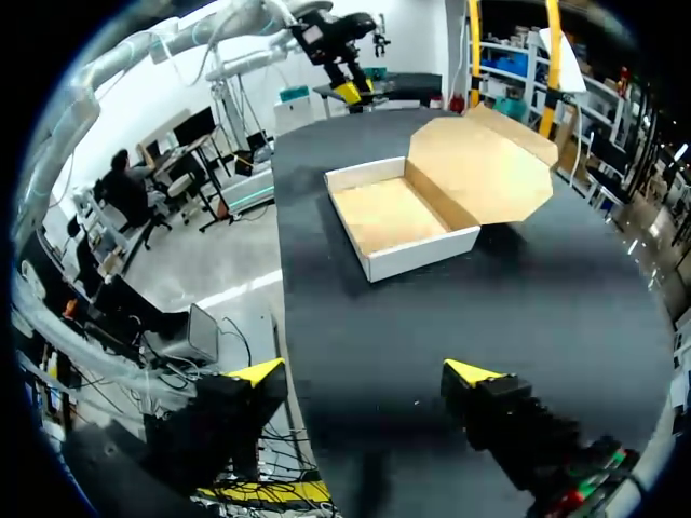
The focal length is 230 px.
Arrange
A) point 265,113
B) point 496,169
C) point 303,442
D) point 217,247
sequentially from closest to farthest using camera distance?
point 496,169 < point 303,442 < point 217,247 < point 265,113

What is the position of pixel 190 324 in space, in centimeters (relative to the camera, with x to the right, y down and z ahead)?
(-72.9, 20.2, 75.1)

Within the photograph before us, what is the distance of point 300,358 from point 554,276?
343mm

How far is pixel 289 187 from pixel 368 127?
0.357 m

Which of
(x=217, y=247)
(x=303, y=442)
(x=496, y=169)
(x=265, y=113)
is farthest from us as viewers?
(x=265, y=113)

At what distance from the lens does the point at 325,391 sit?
19.2 cm

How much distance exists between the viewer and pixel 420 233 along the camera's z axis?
0.291m

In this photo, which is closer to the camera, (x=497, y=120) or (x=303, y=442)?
(x=497, y=120)

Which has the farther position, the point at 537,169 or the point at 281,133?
the point at 281,133

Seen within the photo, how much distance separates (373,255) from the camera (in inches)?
8.71

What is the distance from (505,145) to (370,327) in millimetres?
314

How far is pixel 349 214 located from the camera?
0.325 metres

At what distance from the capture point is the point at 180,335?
71.6 cm

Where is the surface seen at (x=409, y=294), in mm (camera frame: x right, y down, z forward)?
(53, 19, 243)

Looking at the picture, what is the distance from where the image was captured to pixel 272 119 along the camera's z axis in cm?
230.6

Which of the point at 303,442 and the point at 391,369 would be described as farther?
the point at 303,442

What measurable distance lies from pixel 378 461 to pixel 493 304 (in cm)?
20.1

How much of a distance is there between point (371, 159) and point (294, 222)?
23.2 cm

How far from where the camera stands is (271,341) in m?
0.916

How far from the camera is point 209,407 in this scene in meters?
0.059

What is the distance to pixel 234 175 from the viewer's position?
59.79 inches

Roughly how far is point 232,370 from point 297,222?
33.77 inches

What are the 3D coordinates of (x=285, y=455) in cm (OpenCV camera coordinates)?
(-29.0, 68.6, 63.0)
